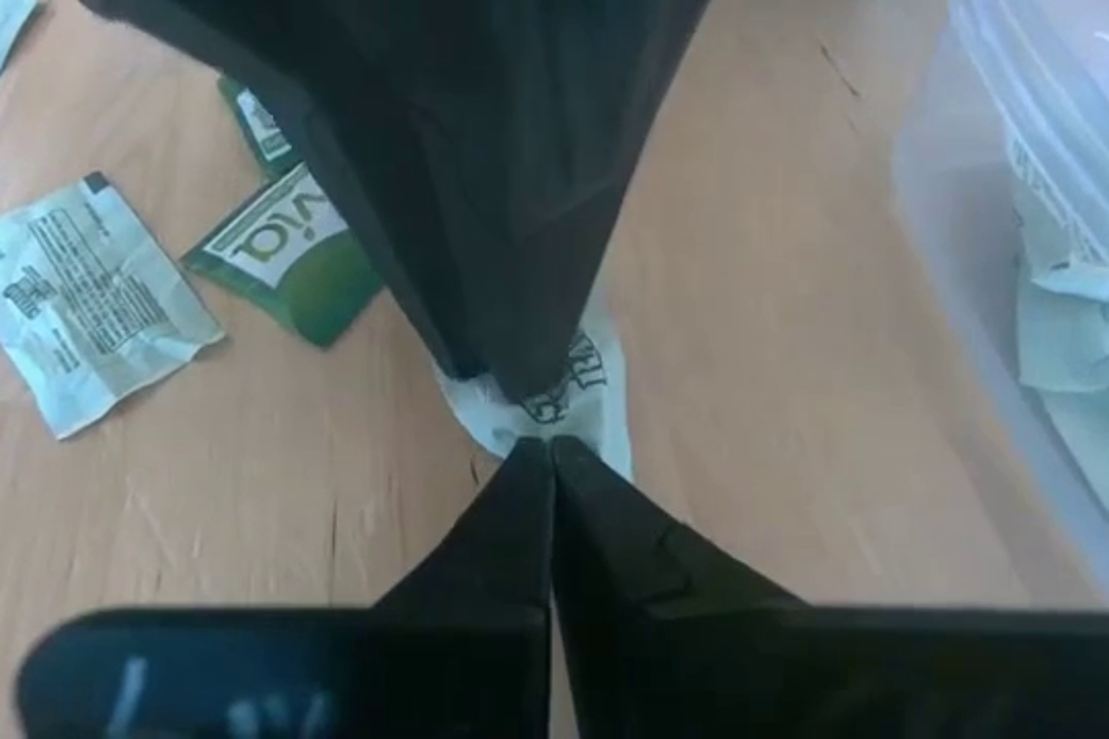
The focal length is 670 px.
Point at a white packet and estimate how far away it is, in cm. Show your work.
Pixel: (101, 321)
Edge pixels: (1, 343), (159, 248)
Span in pixels = sqrt((159 - 1)**2 + (343 - 248)**2) = 184 px
Physical span ~ 3.5 cm
Depth = focal length * physical span / span in pixels = 670 * 3.5 / 184 = 12.7 cm
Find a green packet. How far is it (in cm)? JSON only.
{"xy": [284, 255], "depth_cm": 13.5}
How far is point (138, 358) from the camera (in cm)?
12.6
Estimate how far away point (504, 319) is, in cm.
9.4
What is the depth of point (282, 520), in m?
0.110
